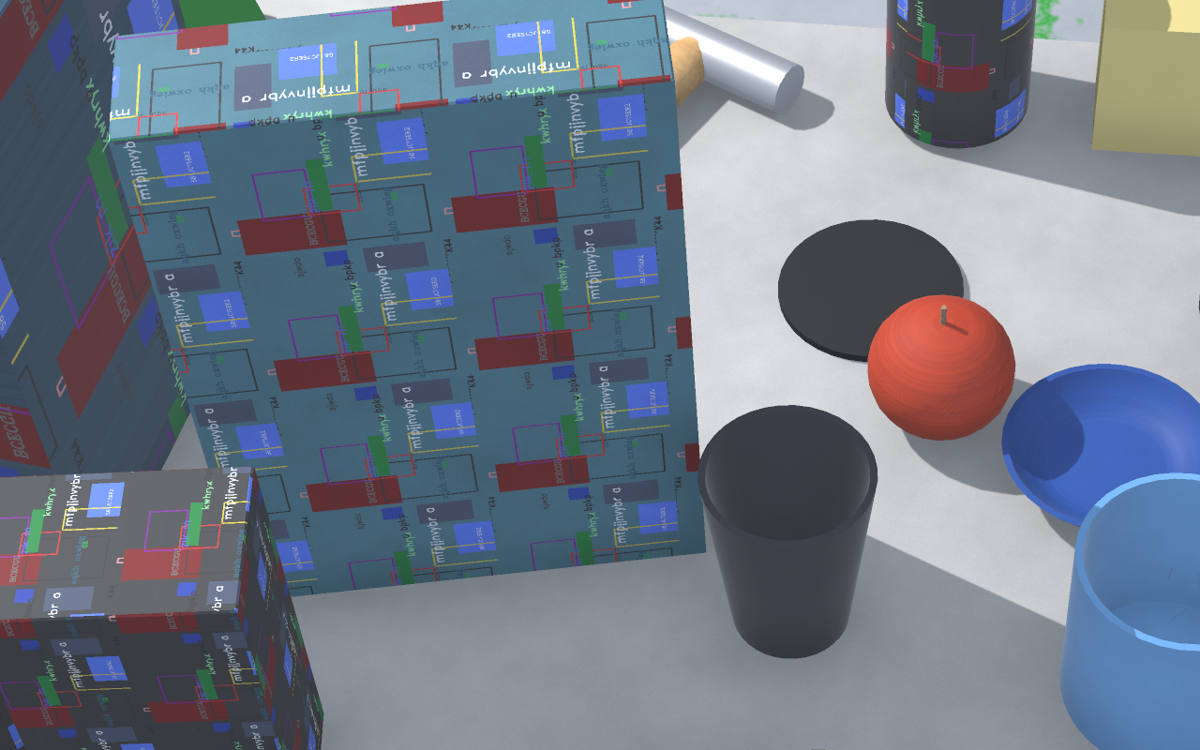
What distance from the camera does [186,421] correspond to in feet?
3.855

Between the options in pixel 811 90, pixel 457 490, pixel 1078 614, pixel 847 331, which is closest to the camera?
pixel 1078 614

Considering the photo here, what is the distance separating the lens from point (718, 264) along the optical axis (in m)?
1.215

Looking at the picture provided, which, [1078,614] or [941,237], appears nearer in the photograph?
[1078,614]

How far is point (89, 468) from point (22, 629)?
18.7cm

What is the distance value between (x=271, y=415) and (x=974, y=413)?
12.09 inches

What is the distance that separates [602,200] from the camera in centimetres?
93.4

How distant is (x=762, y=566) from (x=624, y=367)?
9.6cm

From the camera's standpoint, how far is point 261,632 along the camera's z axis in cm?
93.6

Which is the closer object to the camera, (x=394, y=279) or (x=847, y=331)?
(x=394, y=279)

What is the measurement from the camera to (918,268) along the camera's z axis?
3.932ft

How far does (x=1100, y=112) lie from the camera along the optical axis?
1.227 meters

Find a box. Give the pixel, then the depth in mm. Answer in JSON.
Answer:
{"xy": [427, 279], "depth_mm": 959}

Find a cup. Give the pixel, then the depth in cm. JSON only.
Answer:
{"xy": [788, 499], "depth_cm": 106.7}

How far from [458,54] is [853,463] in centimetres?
24.7

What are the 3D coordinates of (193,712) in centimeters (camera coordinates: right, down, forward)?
(-15.1, 12.5, 94.3)

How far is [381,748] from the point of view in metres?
1.052

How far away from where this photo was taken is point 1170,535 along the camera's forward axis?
3.385 ft

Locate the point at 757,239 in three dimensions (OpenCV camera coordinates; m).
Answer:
(0.076, -0.065, 1.224)
